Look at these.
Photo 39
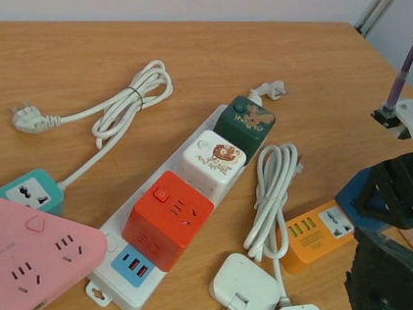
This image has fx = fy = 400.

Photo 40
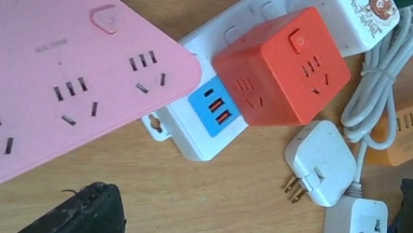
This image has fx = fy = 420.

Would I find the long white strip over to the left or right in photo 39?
Left

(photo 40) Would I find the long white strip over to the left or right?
Right

